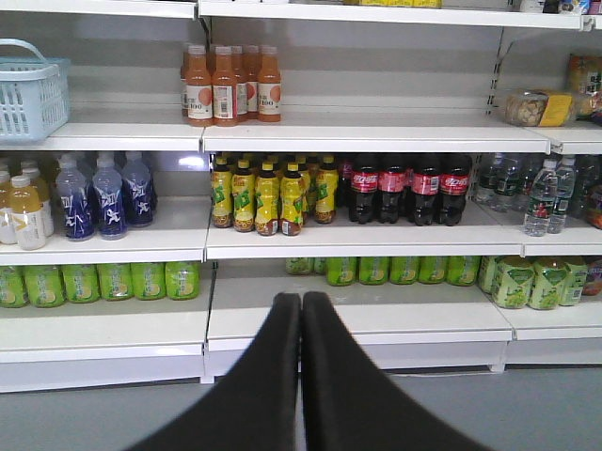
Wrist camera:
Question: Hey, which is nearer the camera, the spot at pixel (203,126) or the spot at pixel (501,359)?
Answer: spot at pixel (203,126)

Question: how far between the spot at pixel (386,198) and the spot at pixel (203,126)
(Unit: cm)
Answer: 56

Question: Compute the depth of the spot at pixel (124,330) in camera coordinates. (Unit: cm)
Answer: 131

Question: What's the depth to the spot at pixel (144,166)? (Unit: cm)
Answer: 131

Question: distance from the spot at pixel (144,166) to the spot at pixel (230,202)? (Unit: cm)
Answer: 26

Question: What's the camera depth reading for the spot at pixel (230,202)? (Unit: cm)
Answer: 133

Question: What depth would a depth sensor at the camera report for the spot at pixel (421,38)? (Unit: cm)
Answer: 141

